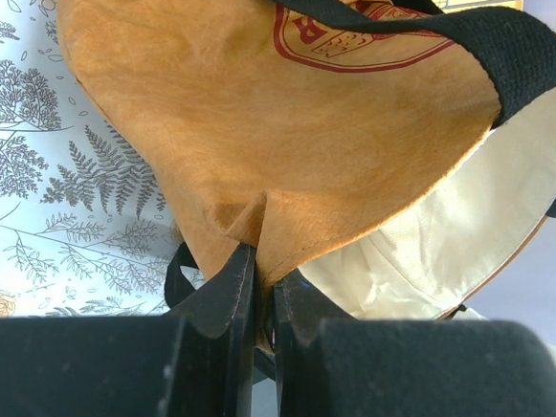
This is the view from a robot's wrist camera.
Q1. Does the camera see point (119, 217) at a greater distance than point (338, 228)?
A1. yes

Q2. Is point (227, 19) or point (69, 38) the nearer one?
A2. Point (69, 38) is the nearer one.

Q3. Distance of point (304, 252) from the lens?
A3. Somewhere near 11.2 centimeters.

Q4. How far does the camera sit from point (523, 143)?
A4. Its depth is about 25.7 centimeters.

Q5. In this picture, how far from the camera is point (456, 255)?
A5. Close to 29.2 centimeters.

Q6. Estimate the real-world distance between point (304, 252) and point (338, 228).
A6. It comes to 1.6 centimeters.

